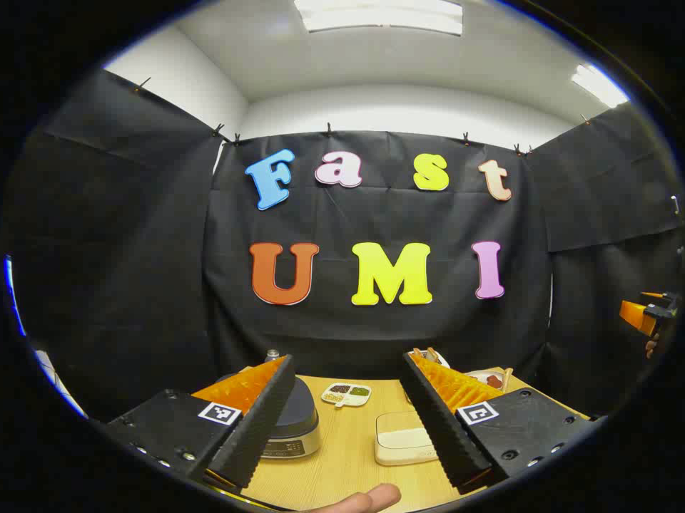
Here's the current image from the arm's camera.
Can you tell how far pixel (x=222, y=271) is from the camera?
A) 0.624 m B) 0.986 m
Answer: B) 0.986 m
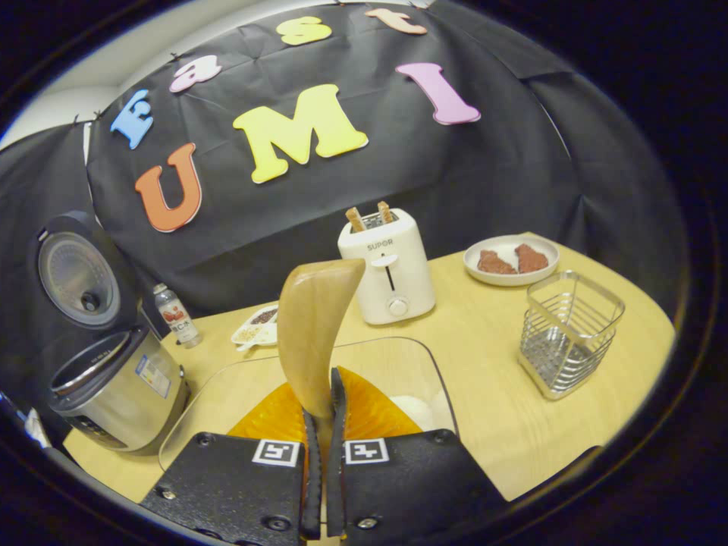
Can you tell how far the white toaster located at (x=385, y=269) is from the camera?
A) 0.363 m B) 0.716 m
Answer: A) 0.363 m
